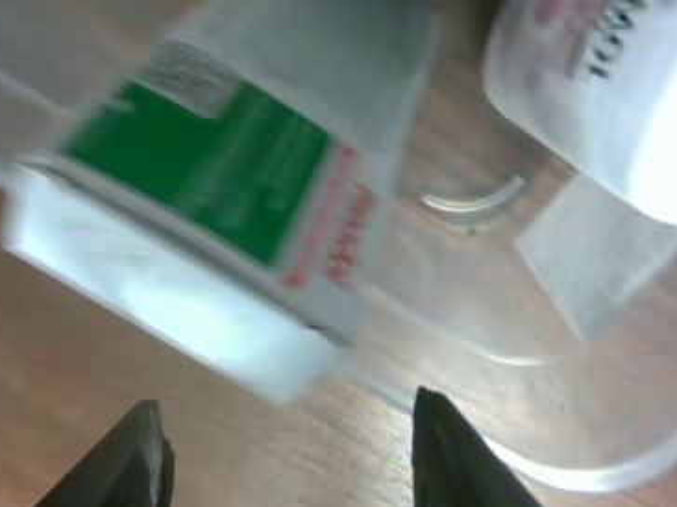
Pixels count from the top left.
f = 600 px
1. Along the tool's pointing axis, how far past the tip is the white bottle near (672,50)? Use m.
Approximately 0.022 m.
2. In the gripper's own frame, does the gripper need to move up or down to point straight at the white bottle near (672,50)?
Go up.
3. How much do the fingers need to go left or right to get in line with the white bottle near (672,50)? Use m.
About 0.063 m right.
